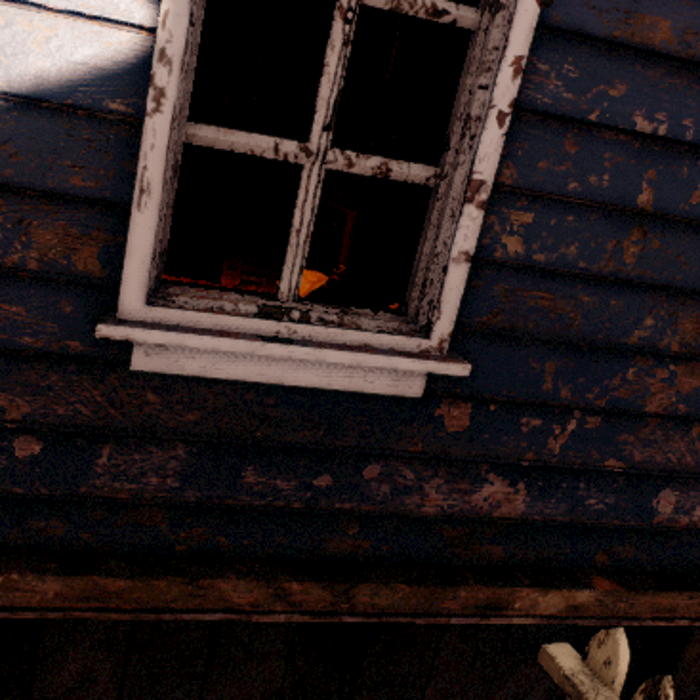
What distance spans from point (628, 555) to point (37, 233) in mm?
2272

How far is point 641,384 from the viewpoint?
7.24ft

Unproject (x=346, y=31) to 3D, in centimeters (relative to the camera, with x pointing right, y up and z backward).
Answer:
(-1, 83, -150)

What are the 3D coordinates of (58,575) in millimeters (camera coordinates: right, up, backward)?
(-807, -611, -1667)

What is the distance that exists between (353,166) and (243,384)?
69cm

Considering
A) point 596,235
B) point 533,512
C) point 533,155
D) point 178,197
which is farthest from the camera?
point 533,512

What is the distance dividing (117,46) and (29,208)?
0.45 m

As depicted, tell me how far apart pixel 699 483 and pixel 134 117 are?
7.47 feet

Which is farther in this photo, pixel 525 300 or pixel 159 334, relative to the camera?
pixel 525 300

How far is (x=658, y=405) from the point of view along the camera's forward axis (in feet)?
7.40

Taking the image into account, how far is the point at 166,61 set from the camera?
1.30 metres

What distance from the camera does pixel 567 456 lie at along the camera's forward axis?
222 cm

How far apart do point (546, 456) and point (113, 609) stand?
4.65 ft

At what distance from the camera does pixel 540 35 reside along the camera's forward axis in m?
1.64

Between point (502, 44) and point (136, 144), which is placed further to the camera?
point (502, 44)

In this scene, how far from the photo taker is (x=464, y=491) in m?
2.14

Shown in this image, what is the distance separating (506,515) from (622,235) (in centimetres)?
97

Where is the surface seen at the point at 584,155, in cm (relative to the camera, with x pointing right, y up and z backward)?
(65, 57, -182)

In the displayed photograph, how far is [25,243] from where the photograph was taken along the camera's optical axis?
1.39 meters

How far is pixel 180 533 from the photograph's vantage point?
1862mm

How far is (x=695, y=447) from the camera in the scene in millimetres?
2390

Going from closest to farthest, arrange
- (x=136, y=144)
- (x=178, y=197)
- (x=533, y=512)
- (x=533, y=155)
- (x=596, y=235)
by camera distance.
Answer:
(x=136, y=144) → (x=178, y=197) → (x=533, y=155) → (x=596, y=235) → (x=533, y=512)

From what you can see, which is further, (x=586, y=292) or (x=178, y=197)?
(x=586, y=292)
